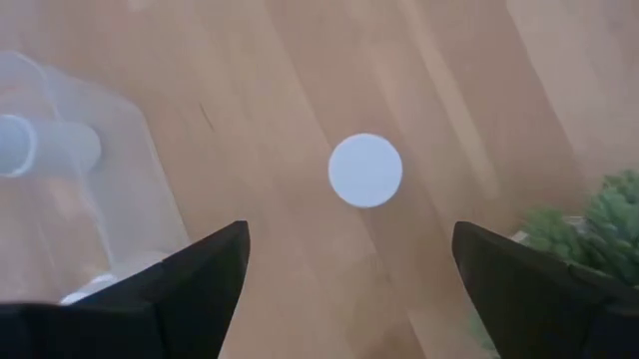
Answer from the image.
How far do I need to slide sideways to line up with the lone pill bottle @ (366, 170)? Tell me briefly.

12 mm to the right, roughly.

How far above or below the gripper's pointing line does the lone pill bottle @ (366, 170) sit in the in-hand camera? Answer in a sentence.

Moving 5 mm up aligns it.

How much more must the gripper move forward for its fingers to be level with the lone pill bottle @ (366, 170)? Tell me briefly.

50 mm or so.

